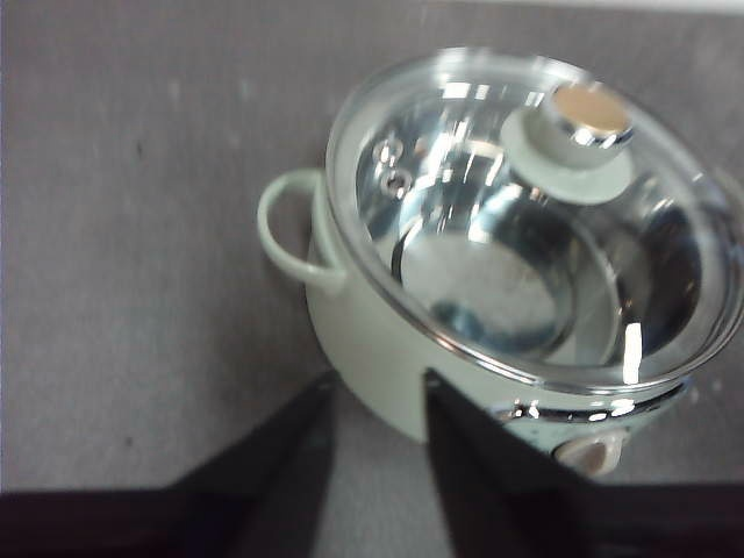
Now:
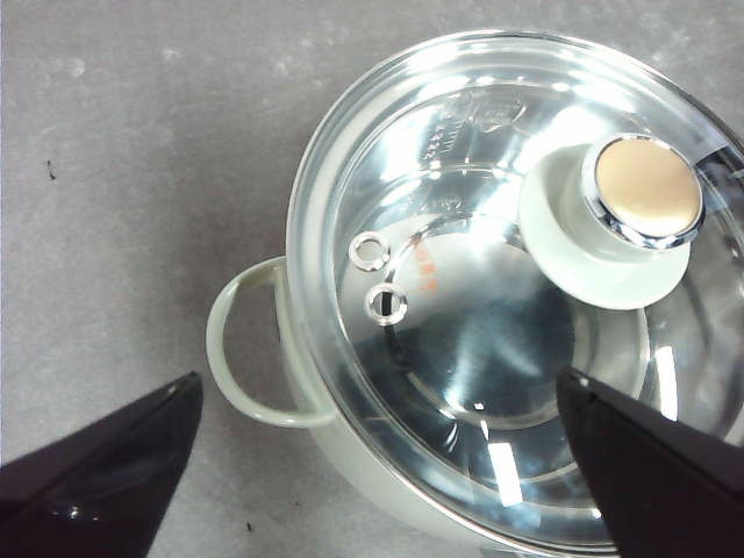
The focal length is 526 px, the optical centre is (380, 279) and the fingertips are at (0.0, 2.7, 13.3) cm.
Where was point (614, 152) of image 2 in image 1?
[564, 92]
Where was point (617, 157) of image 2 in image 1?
[567, 94]
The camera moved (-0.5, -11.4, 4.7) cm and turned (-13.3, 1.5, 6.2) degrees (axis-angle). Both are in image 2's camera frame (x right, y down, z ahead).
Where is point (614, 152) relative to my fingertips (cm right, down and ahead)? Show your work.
In image 1: (564, 92)
Lens distortion: small
With the camera's turn undone = (564, 92) rotated by (13.3, -1.5, -6.2) degrees = (540, -80)
Disparity in y = -80 - 152 = -232 px
Pixels from centre = -80 - 279 = -359 px
Depth = (focal length * move down - pixels from centre * move ahead) / disparity = (526 * (-11.4) - (-359) * 4.7) / (-232) = (-5996.4 - (-1687.3)) / (-232) = -4309.1 / (-232) = 18.6 cm
Right of the camera = (x - centre x) * depth / focal length = (614 - 380) * 18.6 / 526 = 8.3 cm
Down from the camera = (y - centre y) * depth / focal length = (152 - 279) * 18.6 / 526 = -4.5 cm
Offset = (right, down, depth) - fingertips = (8.3, -4.5, 18.6) - (0.0, 2.7, 13.3) = (8.3, -7.2, 5.3) cm
Between the fingers? no
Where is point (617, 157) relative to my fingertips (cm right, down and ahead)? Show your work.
In image 1: (567, 94)
Lens distortion: small
With the camera's turn undone = (567, 94) rotated by (13.3, -1.5, -6.2) degrees = (543, -77)
Disparity in y = -77 - 157 = -234 px
Pixels from centre = -77 - 279 = -356 px
Depth = (focal length * move down - pixels from centre * move ahead) / disparity = (526 * (-11.4) - (-356) * 4.7) / (-234) = (-5996.4 - (-1673.2)) / (-234) = -4323.2 / (-234) = 18.5 cm
Right of the camera = (x - centre x) * depth / focal length = (617 - 380) * 18.5 / 526 = 8.3 cm
Down from the camera = (y - centre y) * depth / focal length = (157 - 279) * 18.5 / 526 = -4.3 cm
Offset = (right, down, depth) - fingertips = (8.3, -4.3, 18.5) - (0.0, 2.7, 13.3) = (8.3, -7.0, 5.2) cm
Between the fingers? no
